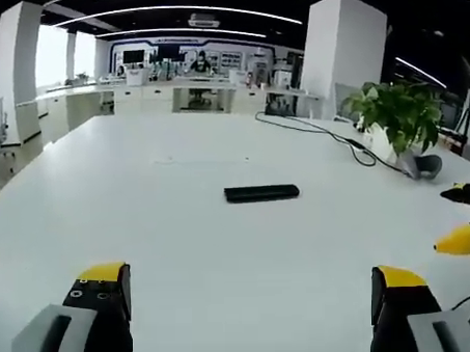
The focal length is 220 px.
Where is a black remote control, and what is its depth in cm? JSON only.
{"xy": [263, 193], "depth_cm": 42.4}
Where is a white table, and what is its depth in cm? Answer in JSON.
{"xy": [169, 235], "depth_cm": 29.8}
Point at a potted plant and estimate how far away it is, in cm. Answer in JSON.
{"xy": [398, 115], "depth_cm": 59.7}
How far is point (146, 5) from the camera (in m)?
3.310
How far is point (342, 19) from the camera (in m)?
2.461
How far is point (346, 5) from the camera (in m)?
2.375
